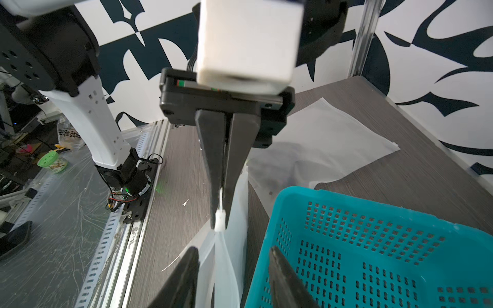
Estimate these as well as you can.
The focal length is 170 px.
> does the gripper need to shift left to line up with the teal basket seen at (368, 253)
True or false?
false
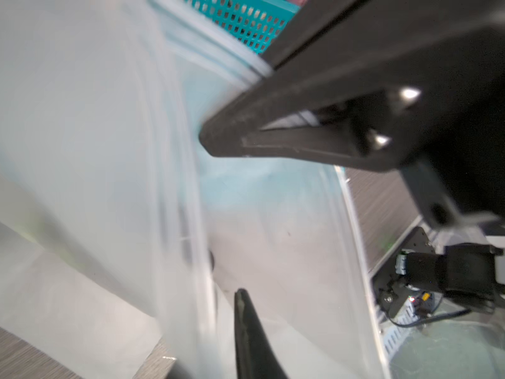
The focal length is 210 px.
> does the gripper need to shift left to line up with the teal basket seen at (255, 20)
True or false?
false
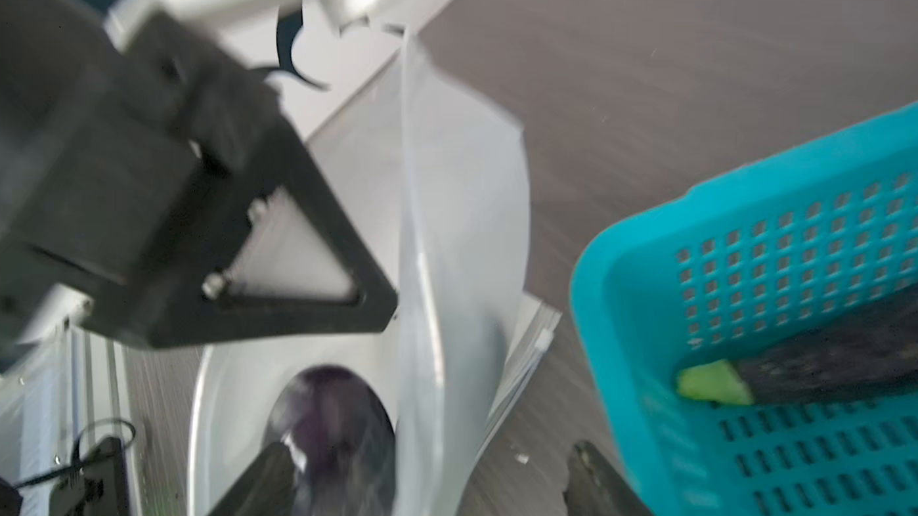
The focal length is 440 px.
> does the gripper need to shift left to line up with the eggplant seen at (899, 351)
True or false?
false
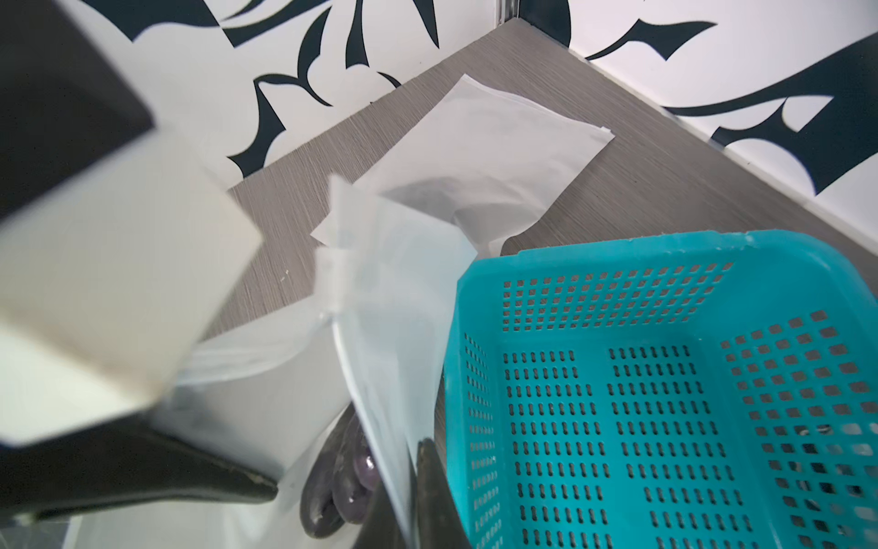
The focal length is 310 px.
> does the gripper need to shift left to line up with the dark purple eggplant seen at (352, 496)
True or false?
true
